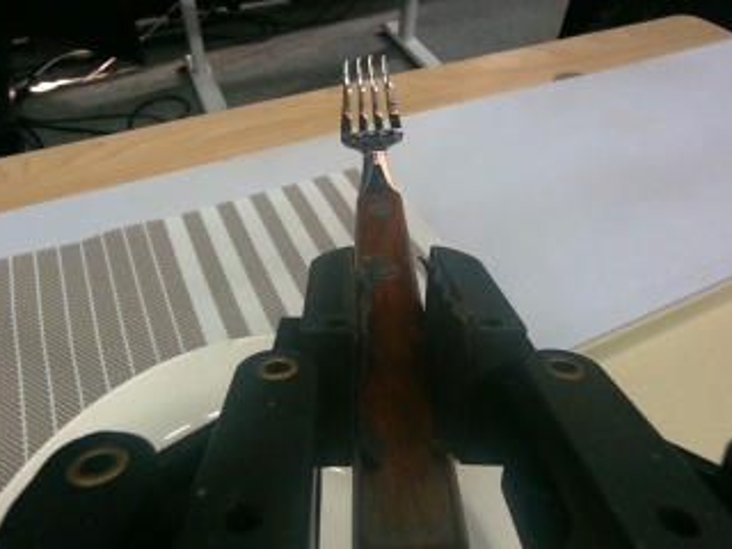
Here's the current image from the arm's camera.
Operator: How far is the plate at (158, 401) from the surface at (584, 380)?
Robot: 0.172 metres
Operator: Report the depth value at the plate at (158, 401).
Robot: 0.194 metres
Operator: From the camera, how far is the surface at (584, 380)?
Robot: 0.071 metres
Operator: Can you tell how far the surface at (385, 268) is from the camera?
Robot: 0.124 metres
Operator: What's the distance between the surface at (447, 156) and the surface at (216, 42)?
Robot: 1.616 metres
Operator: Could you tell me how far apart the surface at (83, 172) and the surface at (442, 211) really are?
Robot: 0.267 metres
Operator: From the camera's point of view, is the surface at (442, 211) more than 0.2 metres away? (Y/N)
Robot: Y
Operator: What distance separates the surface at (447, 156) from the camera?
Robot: 0.363 metres
